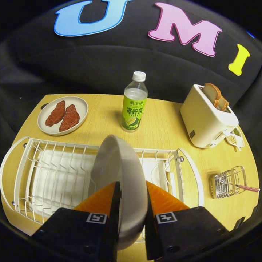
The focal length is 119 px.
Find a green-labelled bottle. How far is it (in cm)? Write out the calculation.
Location: (134, 103)
Edge pixels: (123, 98), (145, 104)
Span in pixels = √((145 − 123)² + (104 − 98)²) = 23 px
Actual span ≈ 5.7 cm
Distance = focal length × actual span ÷ span in pixels = 119 × 5.7 ÷ 23 = 29.5 cm
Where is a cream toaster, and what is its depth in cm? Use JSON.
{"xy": [205, 117], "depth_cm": 30.5}
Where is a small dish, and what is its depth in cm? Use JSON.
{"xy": [235, 140], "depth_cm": 38.8}
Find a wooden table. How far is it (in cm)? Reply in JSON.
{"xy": [166, 131], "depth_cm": 39.4}
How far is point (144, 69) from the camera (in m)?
0.440
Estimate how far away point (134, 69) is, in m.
0.439
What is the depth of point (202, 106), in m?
0.319
